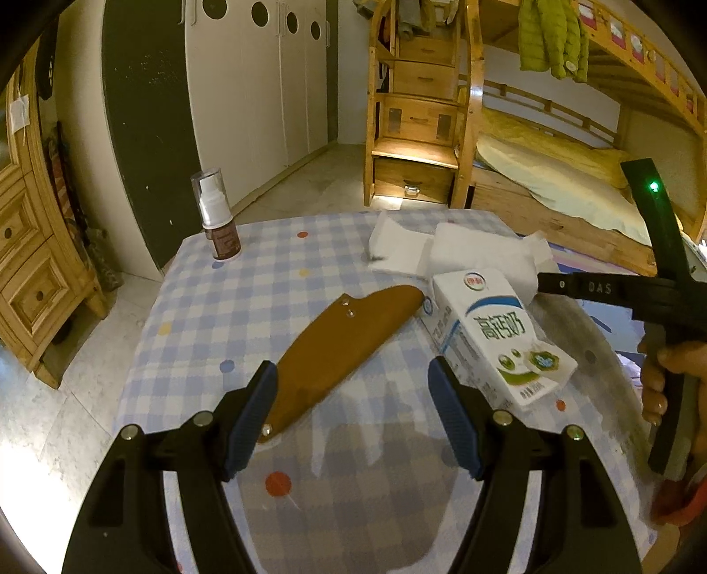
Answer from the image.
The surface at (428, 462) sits 12.9 centimetres from the camera.
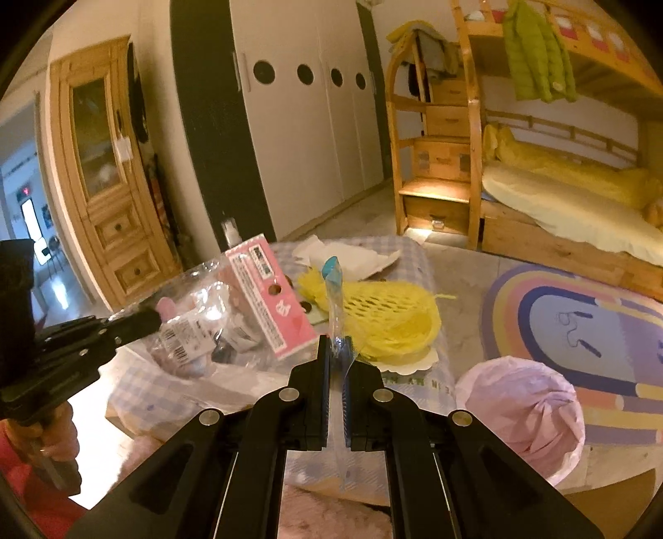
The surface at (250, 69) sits 99.0 centimetres from the camera.
